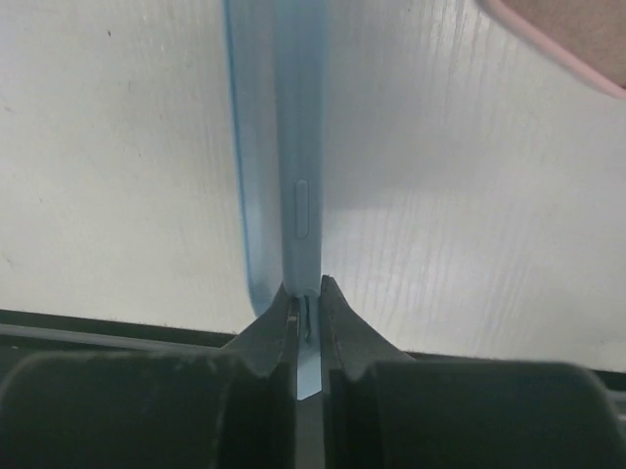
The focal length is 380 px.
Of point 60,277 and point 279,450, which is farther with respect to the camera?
point 60,277

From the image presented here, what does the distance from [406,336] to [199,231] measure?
0.127 meters

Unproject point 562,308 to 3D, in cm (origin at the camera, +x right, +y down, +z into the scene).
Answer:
(12.4, 3.4, 18.8)

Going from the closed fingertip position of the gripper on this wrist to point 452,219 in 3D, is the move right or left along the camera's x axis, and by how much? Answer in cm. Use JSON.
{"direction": "right", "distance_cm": 6.3}

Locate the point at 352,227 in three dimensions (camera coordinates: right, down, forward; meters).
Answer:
(0.018, -0.006, 0.179)

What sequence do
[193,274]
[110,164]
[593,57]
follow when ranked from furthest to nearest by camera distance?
1. [193,274]
2. [110,164]
3. [593,57]

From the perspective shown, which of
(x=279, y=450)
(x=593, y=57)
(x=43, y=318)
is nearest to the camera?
(x=279, y=450)

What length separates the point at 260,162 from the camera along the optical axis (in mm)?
167

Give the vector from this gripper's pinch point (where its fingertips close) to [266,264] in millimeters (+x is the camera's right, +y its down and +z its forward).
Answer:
(-23, -5, 48)

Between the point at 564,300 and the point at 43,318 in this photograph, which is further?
the point at 43,318

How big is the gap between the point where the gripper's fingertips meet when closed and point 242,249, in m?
0.060

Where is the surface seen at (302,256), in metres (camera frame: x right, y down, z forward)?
(-0.003, 0.005, 0.112)

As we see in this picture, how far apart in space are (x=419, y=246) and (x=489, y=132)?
0.193 feet

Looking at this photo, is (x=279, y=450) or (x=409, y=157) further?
(x=409, y=157)

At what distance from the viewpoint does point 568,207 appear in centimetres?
15.8

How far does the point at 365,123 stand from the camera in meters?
0.151

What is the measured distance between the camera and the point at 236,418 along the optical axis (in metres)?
0.039

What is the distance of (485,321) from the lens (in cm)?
20.0

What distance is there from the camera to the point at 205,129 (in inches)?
6.37

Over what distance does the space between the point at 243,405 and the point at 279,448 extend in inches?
1.13

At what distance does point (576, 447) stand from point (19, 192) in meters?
0.244

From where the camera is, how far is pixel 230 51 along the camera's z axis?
5.66 inches

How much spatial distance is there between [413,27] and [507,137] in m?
0.055

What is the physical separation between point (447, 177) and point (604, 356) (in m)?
0.140

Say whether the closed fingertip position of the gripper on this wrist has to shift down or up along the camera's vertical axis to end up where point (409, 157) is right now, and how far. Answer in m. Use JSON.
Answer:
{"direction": "up", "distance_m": 0.051}

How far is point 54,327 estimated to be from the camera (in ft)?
0.842

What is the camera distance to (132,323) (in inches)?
9.53
